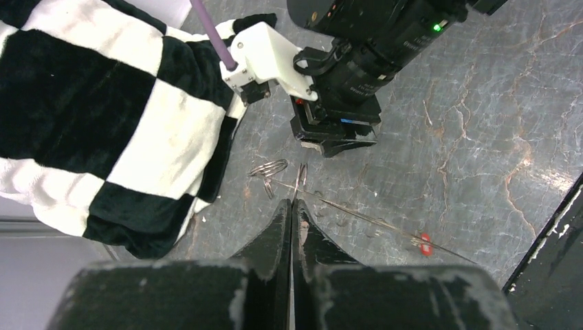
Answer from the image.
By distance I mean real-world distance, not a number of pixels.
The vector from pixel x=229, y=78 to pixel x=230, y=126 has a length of two hundred sixty-six millimetres.
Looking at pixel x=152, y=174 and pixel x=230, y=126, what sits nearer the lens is pixel x=152, y=174.
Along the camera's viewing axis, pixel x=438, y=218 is three hundred thirty-eight millimetres out.
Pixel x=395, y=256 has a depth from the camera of three hundred fifty-two millimetres.
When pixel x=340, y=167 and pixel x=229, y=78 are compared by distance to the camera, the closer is pixel x=229, y=78.
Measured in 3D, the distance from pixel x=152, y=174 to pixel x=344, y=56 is three hundred twenty-two millimetres.
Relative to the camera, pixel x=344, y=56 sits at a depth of two hundred forty-seven millimetres.
